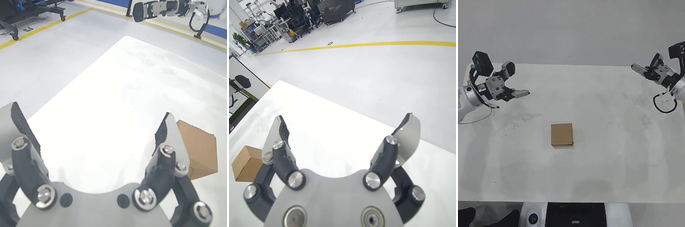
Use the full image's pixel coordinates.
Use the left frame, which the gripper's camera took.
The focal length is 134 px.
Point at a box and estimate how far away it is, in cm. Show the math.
Pixel: (199, 149)
Opposite edges: (195, 127), (206, 175)
Span in pixels = √((206 − 195)² + (175 − 127)²) = 49 px
Real span ≈ 9.3 cm
Depth = focal length × real span ÷ span in pixels = 134 × 9.3 ÷ 49 = 25.4 cm
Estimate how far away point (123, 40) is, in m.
0.66
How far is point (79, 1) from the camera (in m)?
3.09
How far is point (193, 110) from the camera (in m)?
0.42
